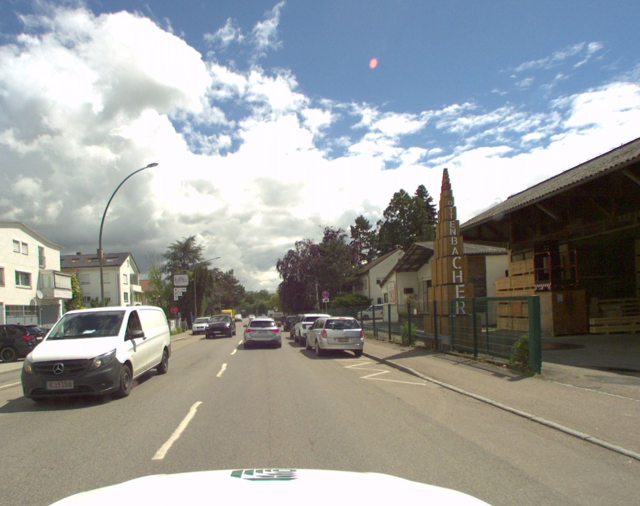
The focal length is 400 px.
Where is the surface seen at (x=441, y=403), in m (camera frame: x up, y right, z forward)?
(-2.56, 2.04, 7.00)

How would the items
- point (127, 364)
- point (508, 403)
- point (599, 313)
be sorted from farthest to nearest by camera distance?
point (599, 313)
point (127, 364)
point (508, 403)

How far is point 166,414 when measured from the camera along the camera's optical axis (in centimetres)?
588

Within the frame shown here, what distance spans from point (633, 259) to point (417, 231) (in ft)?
161

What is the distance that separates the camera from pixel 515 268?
22788 millimetres

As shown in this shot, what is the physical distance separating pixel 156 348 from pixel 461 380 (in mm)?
7230

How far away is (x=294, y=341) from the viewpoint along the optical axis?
915 inches

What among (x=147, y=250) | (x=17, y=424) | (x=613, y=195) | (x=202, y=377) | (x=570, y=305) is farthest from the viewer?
(x=147, y=250)

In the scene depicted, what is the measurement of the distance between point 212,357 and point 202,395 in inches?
275

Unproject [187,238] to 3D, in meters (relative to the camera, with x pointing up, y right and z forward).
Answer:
(2.30, -20.73, 60.91)

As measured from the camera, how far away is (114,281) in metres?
56.6

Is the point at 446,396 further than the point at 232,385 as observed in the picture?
No

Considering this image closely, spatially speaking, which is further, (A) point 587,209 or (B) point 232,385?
(A) point 587,209

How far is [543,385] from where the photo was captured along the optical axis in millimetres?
8199

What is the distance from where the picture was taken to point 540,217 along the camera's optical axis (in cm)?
2270

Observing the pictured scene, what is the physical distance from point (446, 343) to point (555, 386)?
19.4ft

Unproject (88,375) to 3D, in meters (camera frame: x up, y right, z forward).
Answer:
(-2.27, -4.45, 6.92)

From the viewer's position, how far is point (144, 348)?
854 centimetres

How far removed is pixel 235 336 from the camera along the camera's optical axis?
2869 cm

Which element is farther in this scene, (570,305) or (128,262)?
(128,262)

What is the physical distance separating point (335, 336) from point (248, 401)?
7.87m

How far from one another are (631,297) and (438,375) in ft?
61.9

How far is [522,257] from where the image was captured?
23.8 m
